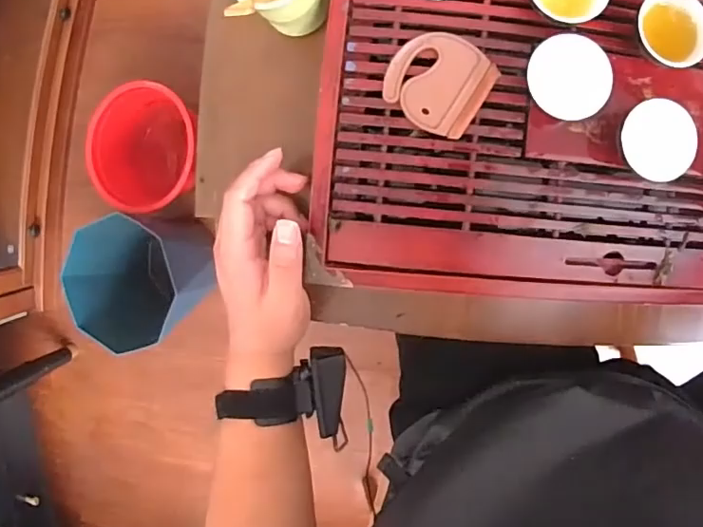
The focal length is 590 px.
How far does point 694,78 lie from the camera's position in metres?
0.348

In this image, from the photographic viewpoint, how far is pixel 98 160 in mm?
979

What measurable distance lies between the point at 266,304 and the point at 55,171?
980mm

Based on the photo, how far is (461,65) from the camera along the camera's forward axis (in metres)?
0.368

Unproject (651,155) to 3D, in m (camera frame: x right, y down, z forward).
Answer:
(0.186, -0.066, 0.326)

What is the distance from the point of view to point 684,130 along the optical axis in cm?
31.9

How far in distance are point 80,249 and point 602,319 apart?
0.800 m

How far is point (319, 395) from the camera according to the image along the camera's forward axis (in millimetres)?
446

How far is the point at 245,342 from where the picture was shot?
1.343 feet

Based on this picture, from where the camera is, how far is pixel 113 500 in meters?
1.283

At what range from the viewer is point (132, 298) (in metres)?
1.043

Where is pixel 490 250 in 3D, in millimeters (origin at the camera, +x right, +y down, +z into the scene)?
(95, -9, 392)

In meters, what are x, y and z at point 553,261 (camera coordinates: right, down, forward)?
(0.138, 0.000, 0.386)

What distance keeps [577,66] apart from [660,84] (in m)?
0.085

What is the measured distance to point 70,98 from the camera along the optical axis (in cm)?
113.7
